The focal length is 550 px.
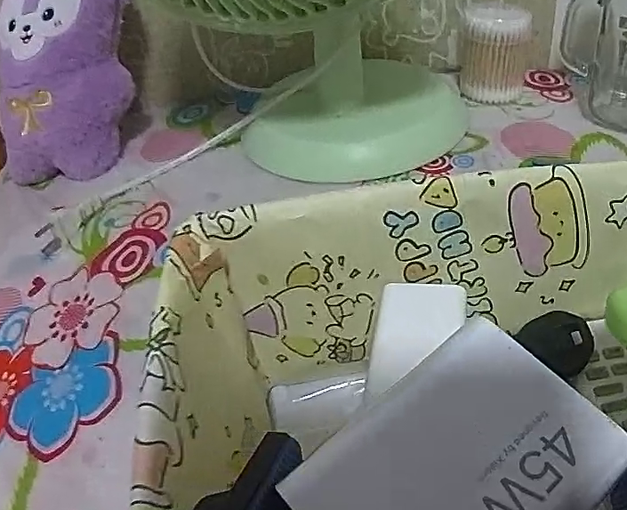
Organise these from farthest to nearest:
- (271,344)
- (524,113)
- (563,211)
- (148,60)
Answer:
(148,60)
(524,113)
(271,344)
(563,211)

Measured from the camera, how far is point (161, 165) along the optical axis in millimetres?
419

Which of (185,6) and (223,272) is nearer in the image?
(223,272)

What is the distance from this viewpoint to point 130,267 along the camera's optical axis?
33.0cm

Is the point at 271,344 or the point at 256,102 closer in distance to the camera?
the point at 271,344

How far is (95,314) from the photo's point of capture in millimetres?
303

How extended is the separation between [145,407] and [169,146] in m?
0.346

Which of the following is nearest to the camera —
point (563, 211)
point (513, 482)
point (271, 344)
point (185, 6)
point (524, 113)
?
point (513, 482)

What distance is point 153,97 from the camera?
503 millimetres

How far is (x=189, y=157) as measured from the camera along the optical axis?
418 mm

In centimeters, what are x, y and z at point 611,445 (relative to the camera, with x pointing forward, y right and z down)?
(8.6, 5.4, 3.5)

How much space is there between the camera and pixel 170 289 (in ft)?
0.519

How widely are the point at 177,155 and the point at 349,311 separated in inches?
10.85

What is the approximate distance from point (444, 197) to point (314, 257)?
48 mm

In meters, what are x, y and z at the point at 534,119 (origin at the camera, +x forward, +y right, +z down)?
(0.398, 0.169, -0.110)

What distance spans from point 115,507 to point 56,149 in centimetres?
30.1

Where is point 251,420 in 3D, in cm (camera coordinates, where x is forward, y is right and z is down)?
(19.3, -2.4, 5.9)

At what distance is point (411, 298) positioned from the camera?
156mm

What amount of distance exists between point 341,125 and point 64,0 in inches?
9.76

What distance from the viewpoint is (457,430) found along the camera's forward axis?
9.5 cm

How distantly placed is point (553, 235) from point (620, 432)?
112mm

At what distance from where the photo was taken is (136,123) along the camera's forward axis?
1.606 feet
